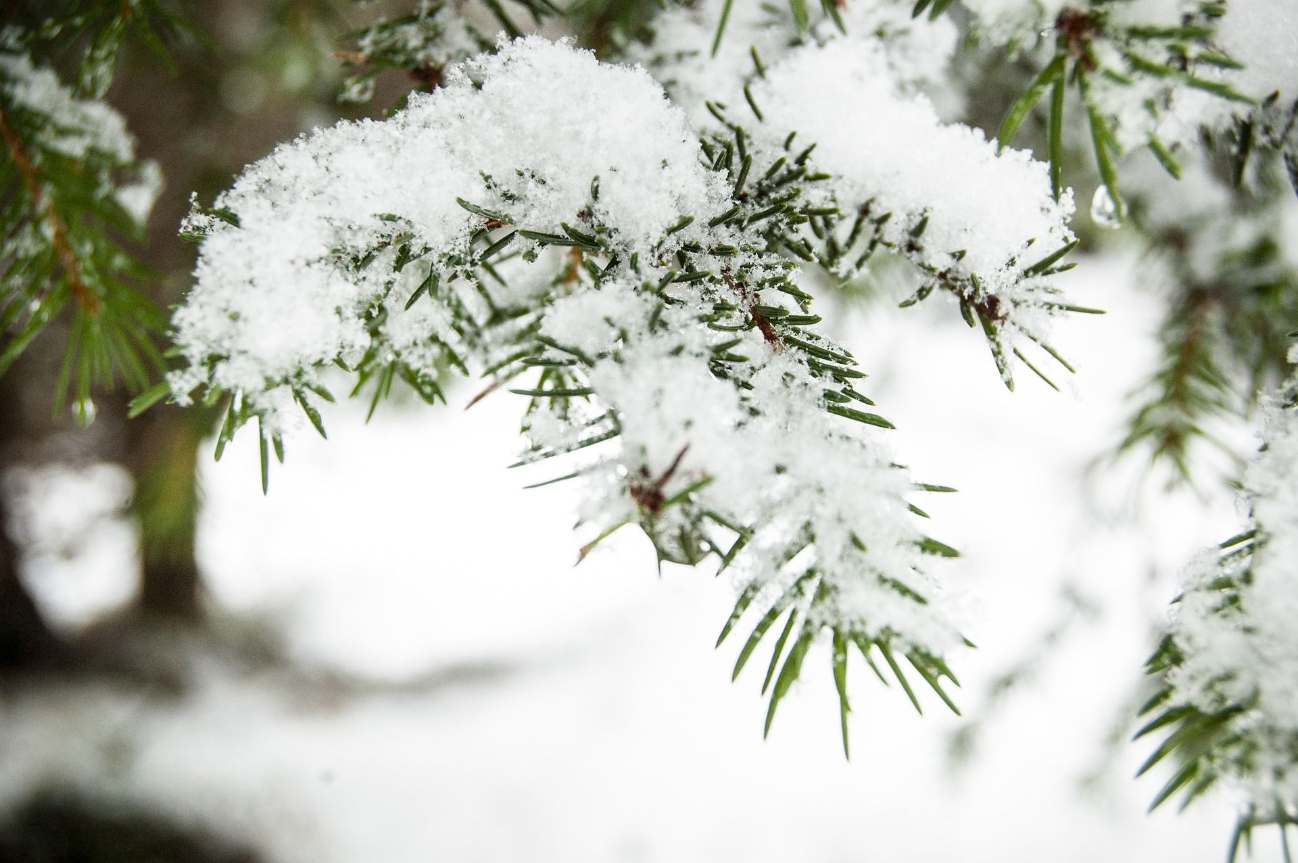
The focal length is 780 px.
The snow mound on branch at pixel (418,178) lies at roughly 6 inches from the camera.
distance from the spot at pixel (242,296) to the spot at pixel (1286,11) is roughly 9 inches
The spot at pixel (577,117) has a depth from the camera of 6 inches.
The photo places the spot at pixel (429,117) at a depth of 6 inches.
In camera coordinates, the spot at pixel (242,296) has a depth of 6 inches.
In camera coordinates, the spot at pixel (1286,11) has a depth of 6 inches.
